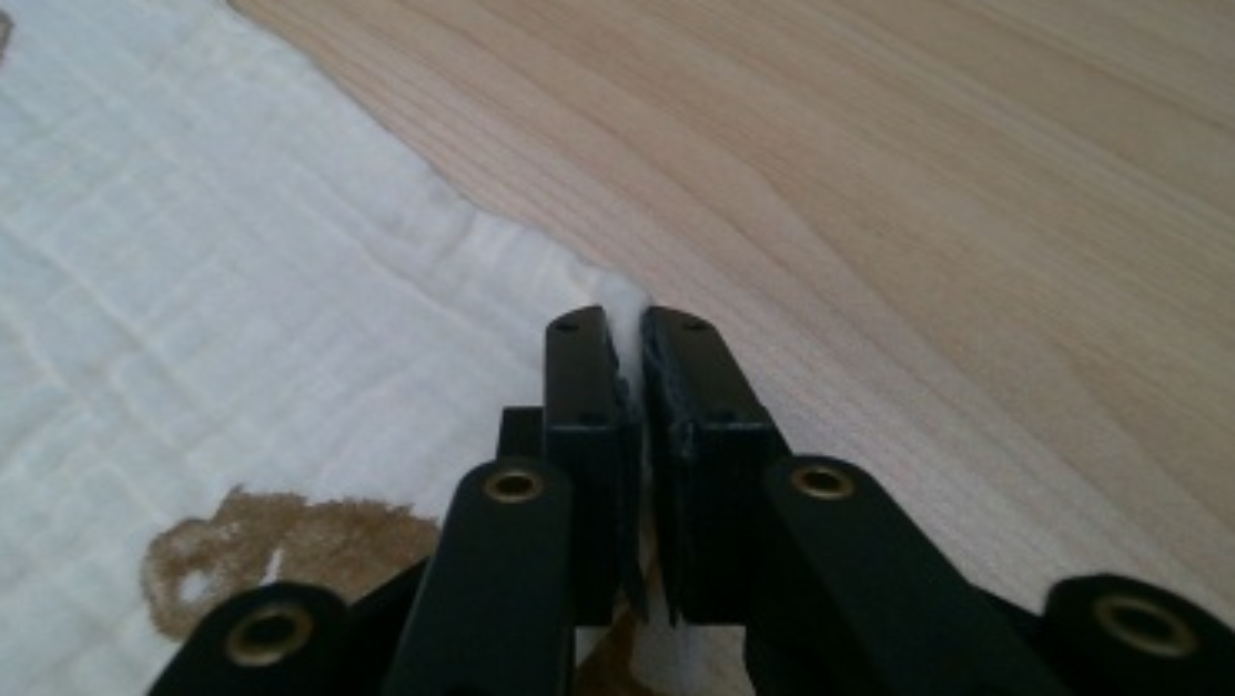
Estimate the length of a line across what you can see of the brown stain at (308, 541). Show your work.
Actual span: about 4.3 cm
Edges: (141, 580), (413, 517)
Span in the image = sqrt((413 - 141)^2 + (580 - 517)^2) = 279 px
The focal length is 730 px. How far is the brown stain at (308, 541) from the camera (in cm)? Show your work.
Depth = focal length * actual span / span in the image = 730 * 4.3 / 279 = 11.3 cm
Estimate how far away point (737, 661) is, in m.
0.08
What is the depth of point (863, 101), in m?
0.15
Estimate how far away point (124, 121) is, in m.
0.15
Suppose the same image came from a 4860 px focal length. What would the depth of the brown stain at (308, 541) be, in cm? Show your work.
Depth = focal length * actual span / span in the image = 4860 * 4.3 / 279 = 74.9 cm
